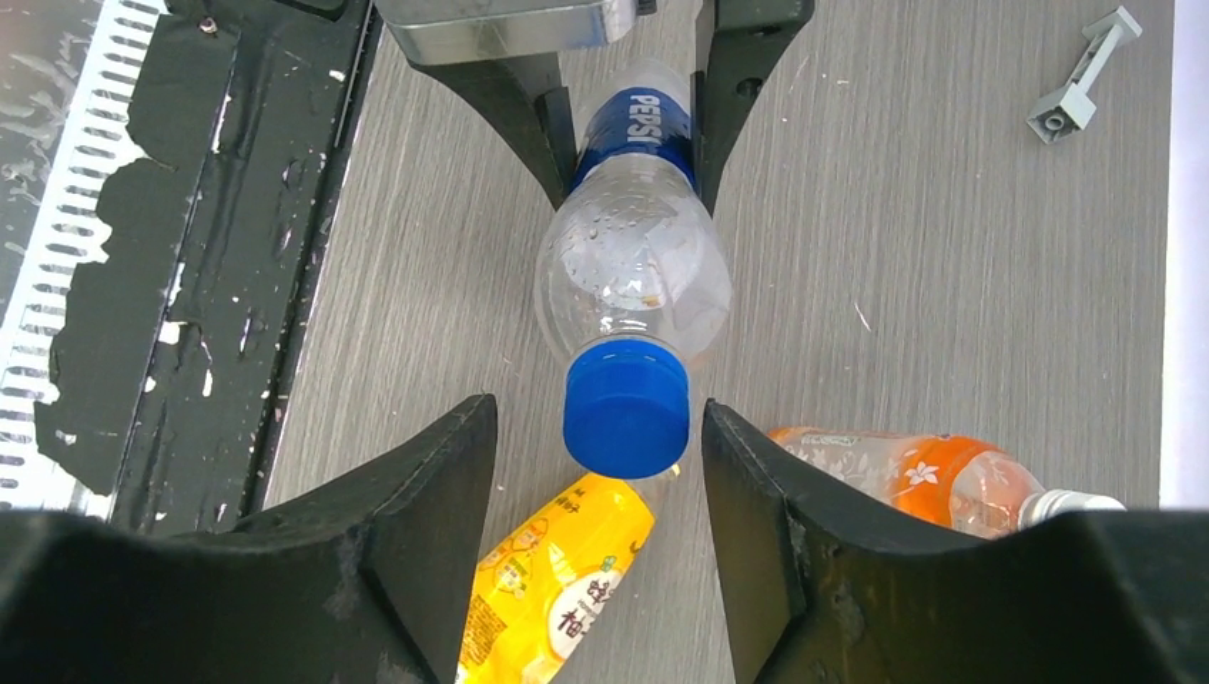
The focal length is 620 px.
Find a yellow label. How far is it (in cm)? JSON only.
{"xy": [548, 577], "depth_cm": 32.5}
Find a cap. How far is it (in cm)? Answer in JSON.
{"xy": [628, 376], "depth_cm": 13.8}
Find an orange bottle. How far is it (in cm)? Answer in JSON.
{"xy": [945, 478], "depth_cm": 26.1}
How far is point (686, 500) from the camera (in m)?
0.409
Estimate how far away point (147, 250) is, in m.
0.331
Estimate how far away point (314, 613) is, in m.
0.061
